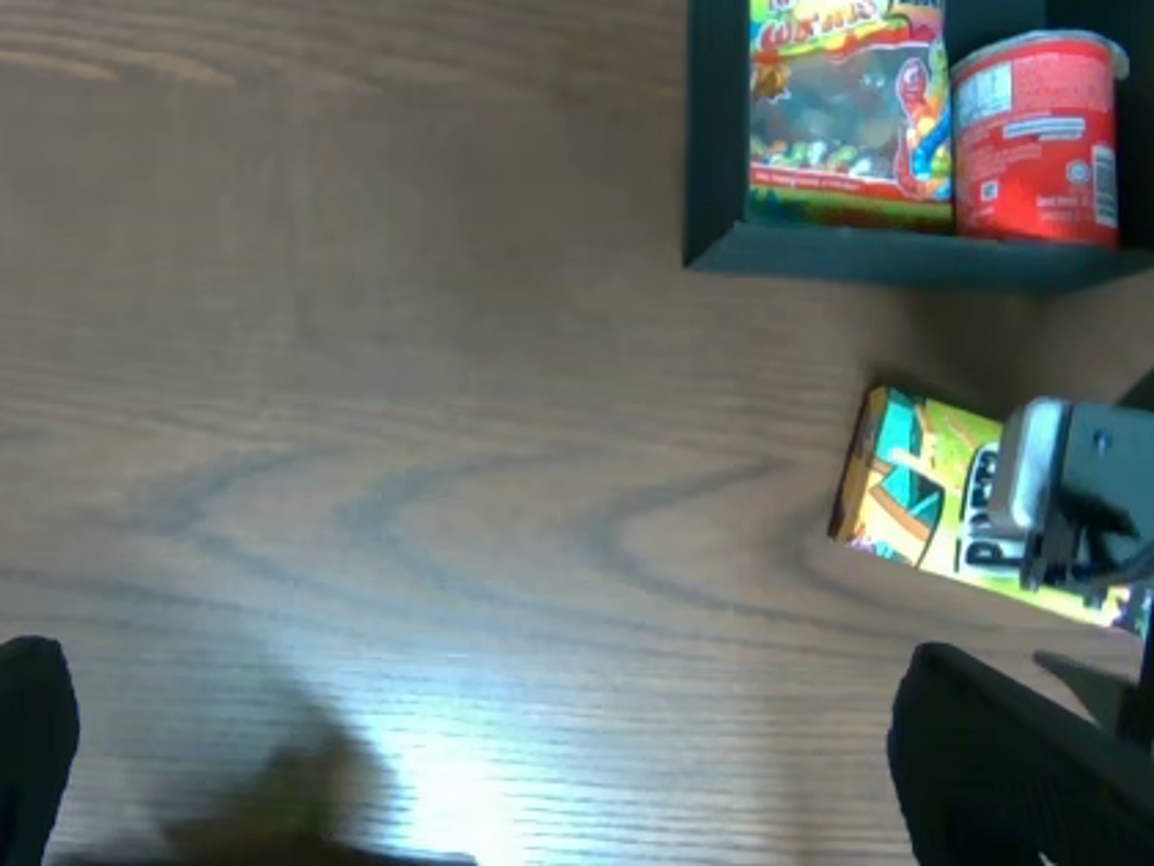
What's the end-to-end length of the red can?
Approx. 9.6cm
Tell me the distance between the camera and the red can.
Approx. 40.0cm
